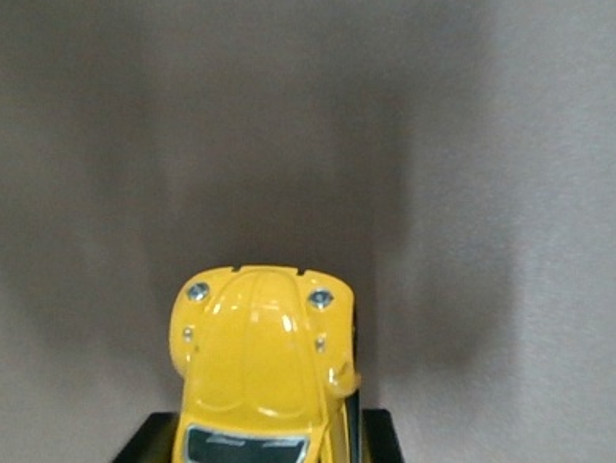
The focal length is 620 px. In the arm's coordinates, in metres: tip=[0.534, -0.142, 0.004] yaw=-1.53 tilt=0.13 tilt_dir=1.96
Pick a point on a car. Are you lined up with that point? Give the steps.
Car: at (265, 433)
Going straight down, the gripper lands at: (267, 436)
Offset right in the image ≈ 0.006 m
Offset up in the image ≈ 0.020 m
Image right, in the arm's axes = (cos(yaw), sin(yaw)) = (cos(-1.53), sin(-1.53)) = (0.041, -0.999)
Image up, in the arm's axes = (-sin(yaw), cos(yaw)) = (0.999, 0.041)
Move = offset right × image right + offset up × image up = 0.006 × (0.041, -0.999) + 0.020 × (0.999, 0.041) = (0.020, -0.005) m
New position = tip + move = (0.534, -0.142) + (0.020, -0.005) = (0.554, -0.147) m
Distance to move = √(0.020² + (-0.005)²) = 0.021 m
Lined up (within 0.02 m)? 0.021 ≥ 0.02, so no
